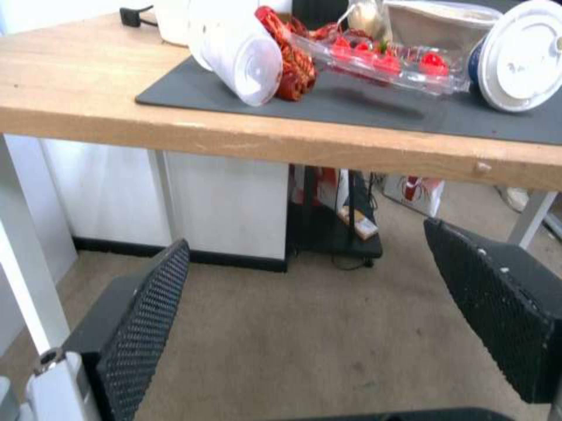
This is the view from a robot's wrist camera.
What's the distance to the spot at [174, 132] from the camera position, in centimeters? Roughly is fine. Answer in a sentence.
In camera coordinates, the spot at [174, 132] has a depth of 27 centimeters.

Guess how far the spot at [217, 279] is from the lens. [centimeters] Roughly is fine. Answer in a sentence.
The z-distance from the camera to the spot at [217, 279] is 113 centimeters.

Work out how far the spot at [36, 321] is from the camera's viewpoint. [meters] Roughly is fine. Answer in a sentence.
The depth of the spot at [36, 321] is 0.50 meters.

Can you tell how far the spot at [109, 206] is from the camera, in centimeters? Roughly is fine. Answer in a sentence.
Measured from the camera, the spot at [109, 206] is 110 centimeters away.

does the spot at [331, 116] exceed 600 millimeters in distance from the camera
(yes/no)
No

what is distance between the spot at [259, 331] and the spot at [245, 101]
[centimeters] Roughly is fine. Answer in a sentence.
The distance of the spot at [259, 331] from the spot at [245, 101] is about 79 centimeters.

